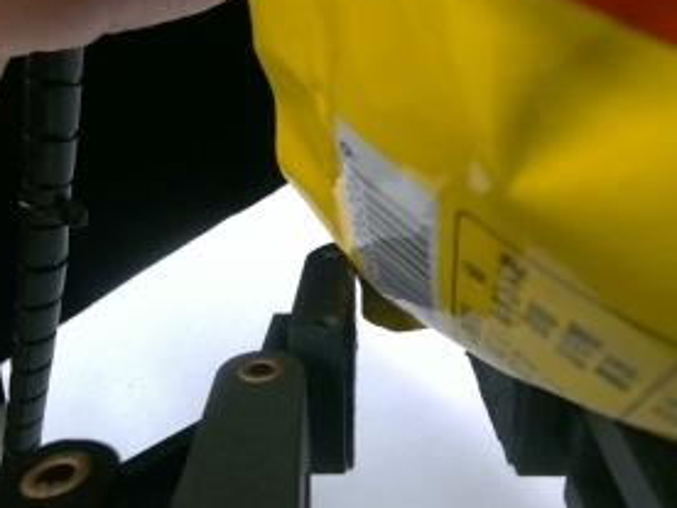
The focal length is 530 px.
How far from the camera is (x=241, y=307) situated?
0.330m

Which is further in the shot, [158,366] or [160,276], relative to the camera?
[160,276]

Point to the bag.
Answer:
[611, 150]

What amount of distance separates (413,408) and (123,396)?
0.558 ft

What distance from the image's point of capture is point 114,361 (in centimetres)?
33.3

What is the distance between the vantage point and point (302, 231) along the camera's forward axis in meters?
0.365

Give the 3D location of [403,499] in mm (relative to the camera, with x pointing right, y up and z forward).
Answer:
(27, -103, 219)

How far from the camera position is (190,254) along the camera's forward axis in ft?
1.258

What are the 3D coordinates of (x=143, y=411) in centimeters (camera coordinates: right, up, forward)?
(-10.7, -8.7, 29.8)

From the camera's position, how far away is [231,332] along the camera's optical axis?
319mm

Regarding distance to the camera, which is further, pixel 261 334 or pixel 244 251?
pixel 244 251

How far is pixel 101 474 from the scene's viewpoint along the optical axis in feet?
0.194

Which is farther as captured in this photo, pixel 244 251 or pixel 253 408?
pixel 244 251

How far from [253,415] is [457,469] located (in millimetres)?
181

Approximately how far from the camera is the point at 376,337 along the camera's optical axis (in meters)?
0.284

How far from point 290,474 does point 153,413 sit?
26.5cm

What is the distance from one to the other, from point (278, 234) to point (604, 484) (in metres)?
0.314

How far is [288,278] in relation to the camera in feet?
1.099
